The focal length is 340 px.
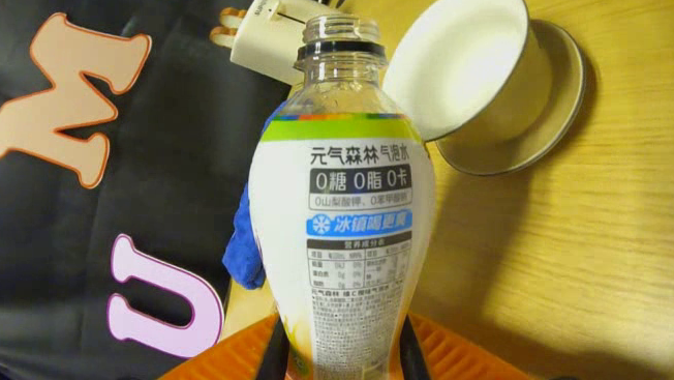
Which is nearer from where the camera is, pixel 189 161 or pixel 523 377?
pixel 523 377

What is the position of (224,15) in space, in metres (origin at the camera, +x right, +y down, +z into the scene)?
(-0.195, -0.338, 0.470)

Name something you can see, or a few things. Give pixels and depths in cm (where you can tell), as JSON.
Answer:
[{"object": "bottle", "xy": [342, 214], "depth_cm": 8.2}, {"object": "toaster", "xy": [264, 33], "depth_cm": 41.7}, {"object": "cup", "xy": [475, 64]}, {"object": "cloth", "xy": [243, 240]}]

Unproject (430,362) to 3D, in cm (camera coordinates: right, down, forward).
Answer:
(3.1, 6.7, 9.5)

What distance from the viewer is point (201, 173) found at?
67.0cm

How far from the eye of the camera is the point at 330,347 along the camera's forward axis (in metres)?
0.099

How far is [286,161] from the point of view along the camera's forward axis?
8.5cm

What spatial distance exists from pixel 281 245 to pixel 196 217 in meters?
0.649

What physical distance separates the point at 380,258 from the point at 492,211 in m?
0.085

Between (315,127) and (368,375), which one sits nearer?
(315,127)

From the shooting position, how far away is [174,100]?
630 mm

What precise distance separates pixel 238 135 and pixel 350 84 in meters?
0.656

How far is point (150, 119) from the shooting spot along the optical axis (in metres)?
0.608

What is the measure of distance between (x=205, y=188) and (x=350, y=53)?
0.653 meters

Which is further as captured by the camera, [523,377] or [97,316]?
[97,316]

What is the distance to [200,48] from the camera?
64.5 centimetres

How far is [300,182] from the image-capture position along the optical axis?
0.272 ft

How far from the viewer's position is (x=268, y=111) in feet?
2.404
